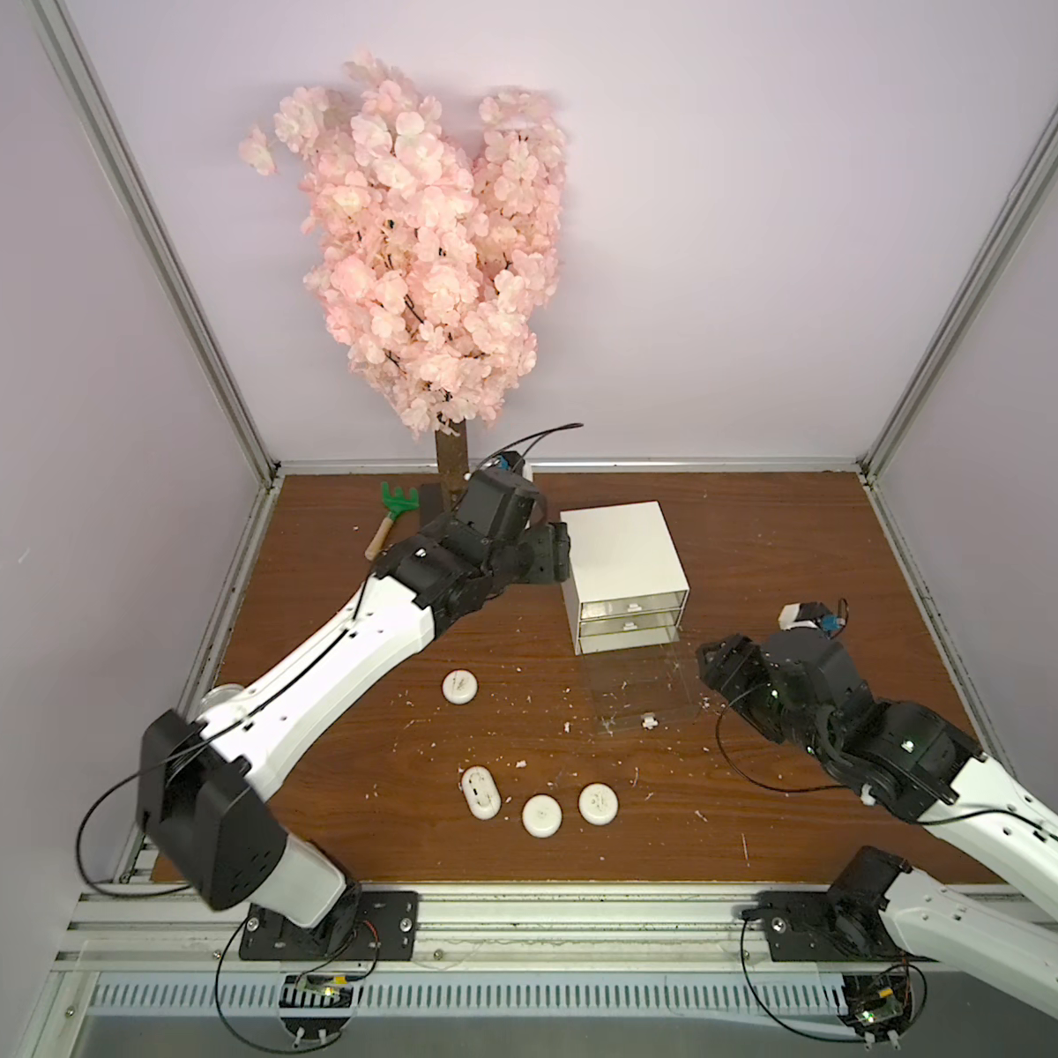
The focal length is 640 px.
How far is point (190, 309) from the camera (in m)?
0.982
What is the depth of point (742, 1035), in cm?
69.1
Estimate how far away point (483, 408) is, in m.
0.908
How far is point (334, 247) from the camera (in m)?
0.753
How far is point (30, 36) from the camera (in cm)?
71.6
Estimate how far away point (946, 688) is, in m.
0.944
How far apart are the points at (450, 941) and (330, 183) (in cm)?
85.9
